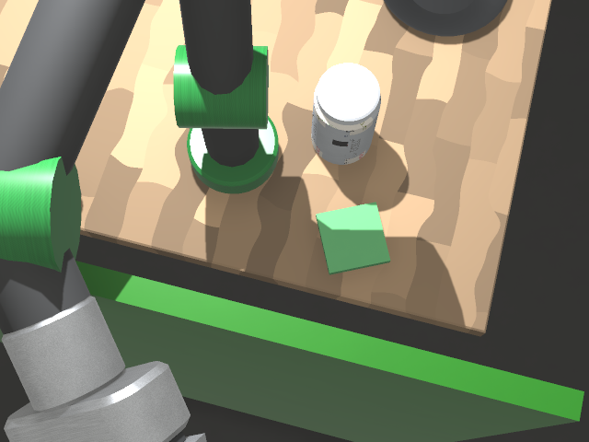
Prompt: Could you estimate how far the jar seen at (345, 113) is from the camera, in inches? Return JSON.
Response: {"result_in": 34.0}

Prompt: What depth would a depth sensor at the camera report for the surface at (204, 177), in inches? Return JSON.
Response: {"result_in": 37.3}

Prompt: I'd like the distance from the camera to the surface at (109, 397). (Unit: inches) Return JSON.
Response: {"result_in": 20.3}

Prompt: Which is further off, the surface at (190, 152) or the surface at (548, 131)? Return JSON.
Response: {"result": "surface at (548, 131)"}

Prompt: Camera distance of the tile seen at (352, 238), in inches? Return JSON.
Response: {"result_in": 37.5}

Prompt: Would you say the surface at (345, 158) sits under 20 in away from the camera? Return JSON.
Response: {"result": false}

